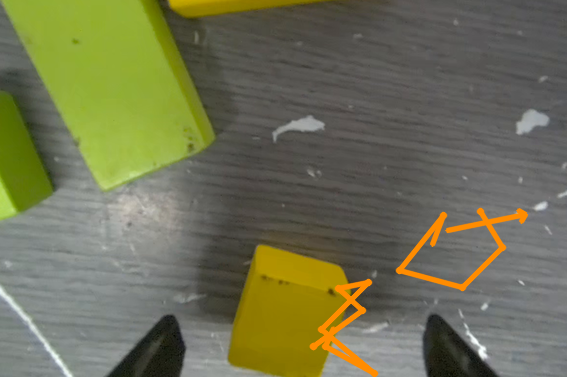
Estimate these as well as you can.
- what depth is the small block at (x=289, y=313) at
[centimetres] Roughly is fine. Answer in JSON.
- {"answer_cm": 9}
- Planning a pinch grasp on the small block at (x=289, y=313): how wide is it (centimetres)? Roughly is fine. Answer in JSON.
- {"answer_cm": 3}
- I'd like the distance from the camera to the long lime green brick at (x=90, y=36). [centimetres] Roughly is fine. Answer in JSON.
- {"answer_cm": 8}
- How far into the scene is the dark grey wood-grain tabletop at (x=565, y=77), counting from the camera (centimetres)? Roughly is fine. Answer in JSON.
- {"answer_cm": 10}
